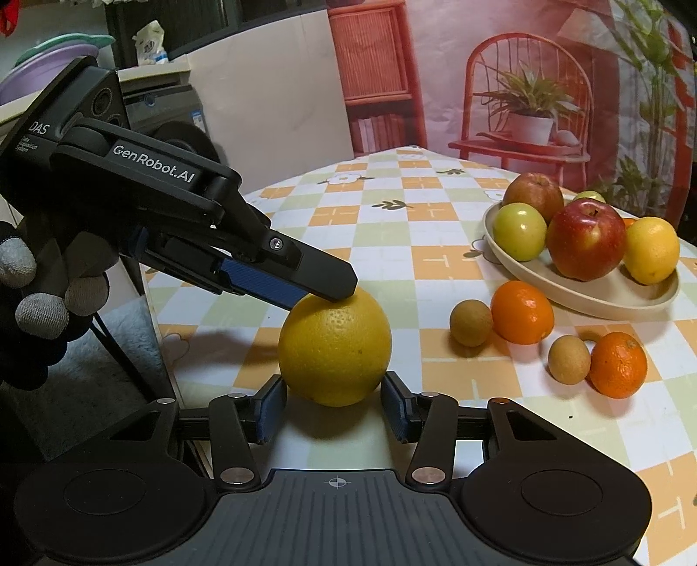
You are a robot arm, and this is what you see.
<question>Seen from the wrist camera, is moving the large yellow citrus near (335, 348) toward the green apple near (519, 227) a move to the right or to the left?</question>
<answer>right</answer>
<question>Which lateral direction should the smaller tangerine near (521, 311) be displaced in so that it is horizontally centred in the frame, the camera remaining stationary?</question>
<answer>left</answer>
<question>Should the large yellow citrus go down or up in the frame in order to reach the green apple?</question>
<answer>up</answer>
<question>Imagine the robot picked up the large yellow citrus and placed it at the green apple. Would it have moved the object closer to the camera or farther from the camera?</question>
<answer>farther</answer>
<question>In the robot's view, is the large yellow citrus wider than 3 inches?</question>
<answer>no</answer>
